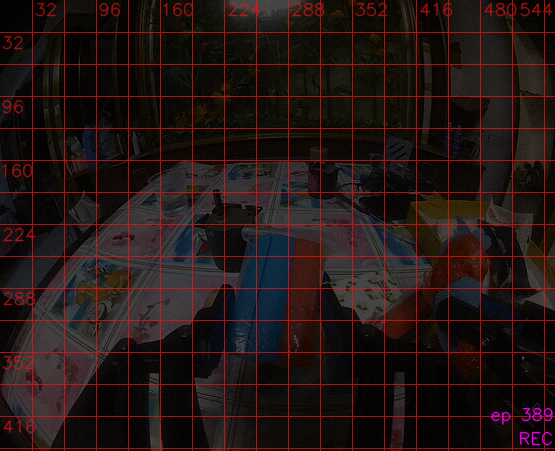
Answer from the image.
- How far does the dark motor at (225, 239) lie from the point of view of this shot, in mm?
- 217 millimeters.
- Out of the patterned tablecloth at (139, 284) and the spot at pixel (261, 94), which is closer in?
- The patterned tablecloth at (139, 284).
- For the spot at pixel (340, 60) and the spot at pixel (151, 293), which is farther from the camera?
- The spot at pixel (340, 60).
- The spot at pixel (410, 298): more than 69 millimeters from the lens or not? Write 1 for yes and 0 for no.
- 1
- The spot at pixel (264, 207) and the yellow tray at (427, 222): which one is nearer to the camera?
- The yellow tray at (427, 222).
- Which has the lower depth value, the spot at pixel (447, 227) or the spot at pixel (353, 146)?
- The spot at pixel (447, 227).
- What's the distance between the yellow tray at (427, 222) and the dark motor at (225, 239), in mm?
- 261 millimeters.
